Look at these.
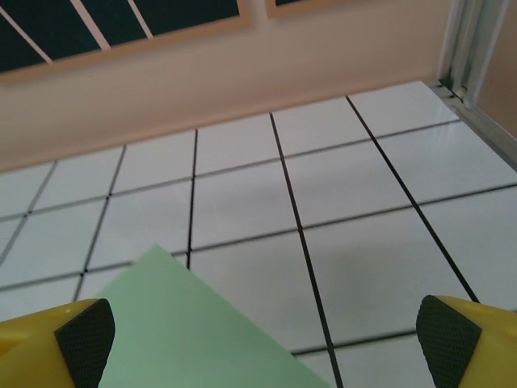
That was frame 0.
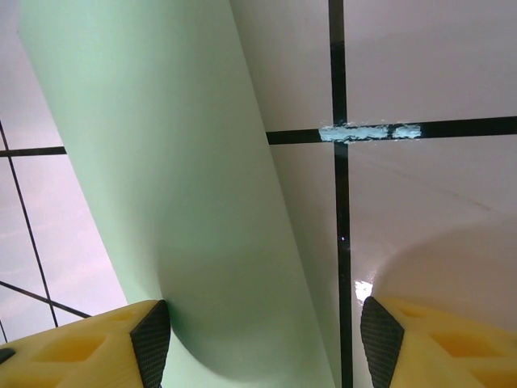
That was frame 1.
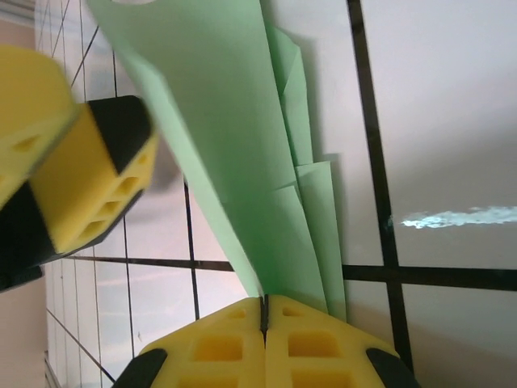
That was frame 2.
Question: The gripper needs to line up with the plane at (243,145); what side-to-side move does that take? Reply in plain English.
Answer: Approximately 0.3 in to the left.

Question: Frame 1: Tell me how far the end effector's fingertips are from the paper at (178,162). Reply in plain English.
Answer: About 2.0 in.

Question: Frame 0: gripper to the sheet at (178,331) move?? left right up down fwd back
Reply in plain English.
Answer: Approximately 2.4 in to the left, 4.8 in down and 3.8 in forward.

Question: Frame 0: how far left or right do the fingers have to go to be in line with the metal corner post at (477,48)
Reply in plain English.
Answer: Close to 10.1 in to the right.

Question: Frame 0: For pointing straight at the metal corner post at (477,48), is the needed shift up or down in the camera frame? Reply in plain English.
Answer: Shift up, then it points at the metal corner post at (477,48).

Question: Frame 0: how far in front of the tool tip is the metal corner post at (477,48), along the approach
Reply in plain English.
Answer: It's 13.6 in.

